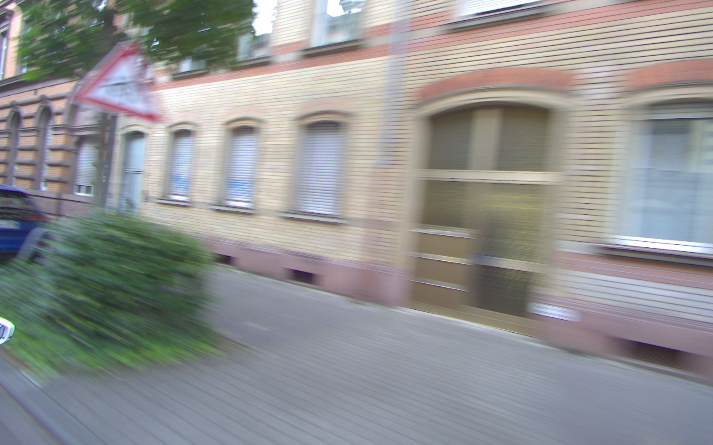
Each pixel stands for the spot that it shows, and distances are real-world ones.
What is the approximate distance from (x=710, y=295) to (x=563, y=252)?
5.27 ft

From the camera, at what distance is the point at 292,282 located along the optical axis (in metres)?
7.61

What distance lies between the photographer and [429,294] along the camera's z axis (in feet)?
20.8

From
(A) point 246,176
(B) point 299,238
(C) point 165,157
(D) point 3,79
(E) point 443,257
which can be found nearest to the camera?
(E) point 443,257

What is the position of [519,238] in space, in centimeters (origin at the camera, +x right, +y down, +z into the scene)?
(249, 9, 564)

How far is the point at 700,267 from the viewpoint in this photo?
4.42m

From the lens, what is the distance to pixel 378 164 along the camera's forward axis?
22.4 ft

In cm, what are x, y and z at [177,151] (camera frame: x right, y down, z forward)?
(-507, -218, 1029)

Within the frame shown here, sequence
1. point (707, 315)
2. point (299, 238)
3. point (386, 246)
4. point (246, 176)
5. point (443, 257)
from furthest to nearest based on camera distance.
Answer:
point (246, 176), point (299, 238), point (386, 246), point (443, 257), point (707, 315)

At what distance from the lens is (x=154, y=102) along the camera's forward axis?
389 centimetres

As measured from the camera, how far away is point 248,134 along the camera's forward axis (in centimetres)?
890

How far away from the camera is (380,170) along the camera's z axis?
6.58 metres

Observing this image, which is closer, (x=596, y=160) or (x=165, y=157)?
(x=596, y=160)

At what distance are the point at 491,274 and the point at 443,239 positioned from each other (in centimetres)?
96

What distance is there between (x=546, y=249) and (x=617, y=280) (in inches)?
37.2

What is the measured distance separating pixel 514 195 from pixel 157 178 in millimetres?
9445

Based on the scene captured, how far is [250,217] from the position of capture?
27.8ft

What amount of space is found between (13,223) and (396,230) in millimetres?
6088

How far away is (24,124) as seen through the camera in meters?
15.6

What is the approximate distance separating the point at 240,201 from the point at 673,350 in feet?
27.6

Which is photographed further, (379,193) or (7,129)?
(7,129)

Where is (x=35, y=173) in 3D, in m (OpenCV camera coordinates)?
(-13.28, -2.35, 15.09)
